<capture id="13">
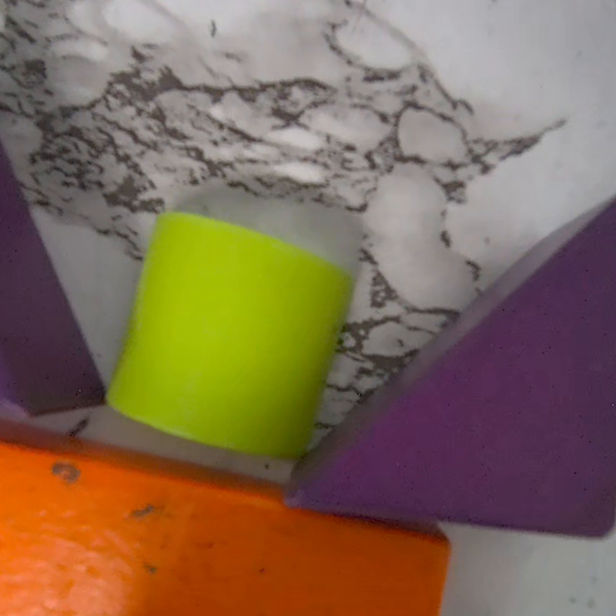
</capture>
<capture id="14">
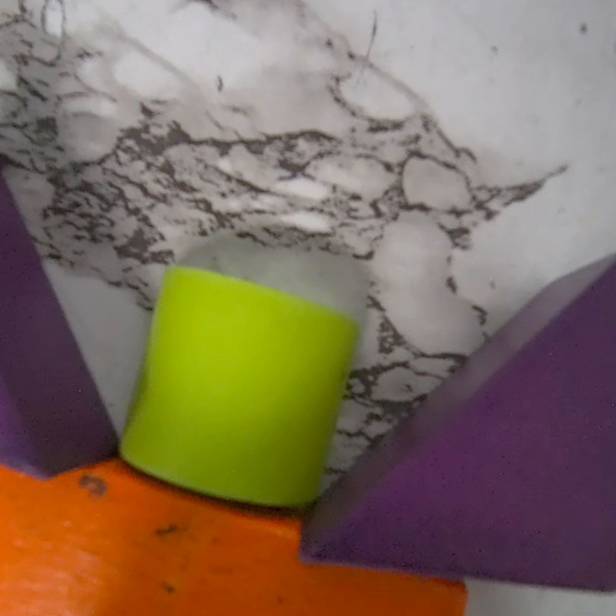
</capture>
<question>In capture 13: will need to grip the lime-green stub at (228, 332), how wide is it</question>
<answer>3.1 centimetres</answer>
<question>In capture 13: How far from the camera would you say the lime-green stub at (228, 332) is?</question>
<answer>8.2 centimetres</answer>
